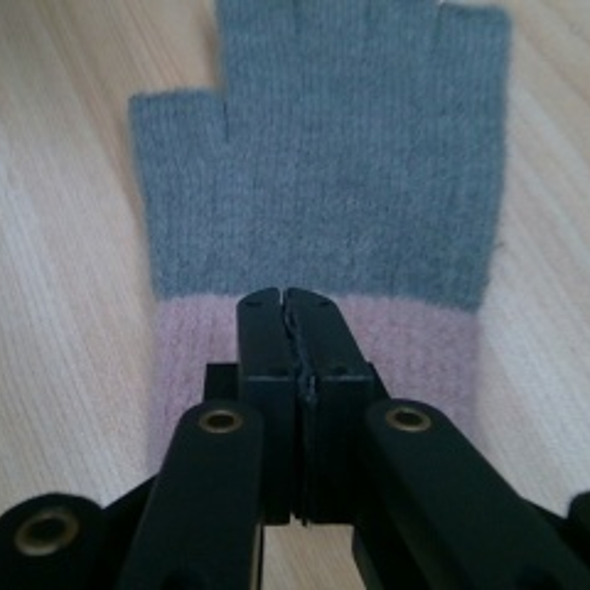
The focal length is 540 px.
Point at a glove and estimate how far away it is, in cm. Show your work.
Location: (333, 161)
Opposite edges: (148, 232), (495, 232)
Size in pixels = 495 - 148 = 347 px
Physical size ≈ 9.6 cm
Depth = focal length * physical size / size in pixels = 540 * 9.6 / 347 = 14.9 cm
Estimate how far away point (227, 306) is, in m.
0.15
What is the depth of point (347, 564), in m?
0.14
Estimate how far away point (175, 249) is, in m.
0.15
